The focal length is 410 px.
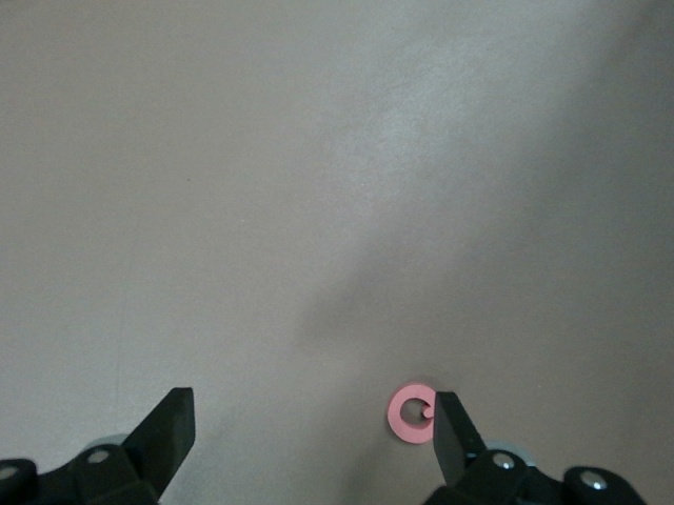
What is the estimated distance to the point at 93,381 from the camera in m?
0.242

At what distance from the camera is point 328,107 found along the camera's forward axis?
0.256 m

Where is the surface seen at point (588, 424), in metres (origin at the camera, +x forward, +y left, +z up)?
(0.236, -0.144, -0.098)

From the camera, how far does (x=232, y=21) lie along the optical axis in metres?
0.263

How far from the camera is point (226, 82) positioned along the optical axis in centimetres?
25.9

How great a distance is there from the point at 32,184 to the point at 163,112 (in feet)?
0.308

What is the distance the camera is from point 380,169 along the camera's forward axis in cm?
25.2

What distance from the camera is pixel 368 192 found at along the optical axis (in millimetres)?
251

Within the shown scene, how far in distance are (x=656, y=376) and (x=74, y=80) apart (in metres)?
0.402

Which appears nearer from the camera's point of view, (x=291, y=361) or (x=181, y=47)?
(x=291, y=361)

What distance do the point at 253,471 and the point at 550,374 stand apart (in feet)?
0.600

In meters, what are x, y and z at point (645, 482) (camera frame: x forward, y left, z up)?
(0.232, -0.174, -0.129)

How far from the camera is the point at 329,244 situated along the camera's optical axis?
24.8 cm

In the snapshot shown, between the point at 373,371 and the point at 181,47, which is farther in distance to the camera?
the point at 181,47

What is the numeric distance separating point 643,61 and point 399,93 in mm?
156

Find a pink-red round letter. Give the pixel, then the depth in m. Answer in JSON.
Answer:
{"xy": [413, 413], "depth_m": 0.236}

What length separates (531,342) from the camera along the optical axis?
0.790 feet
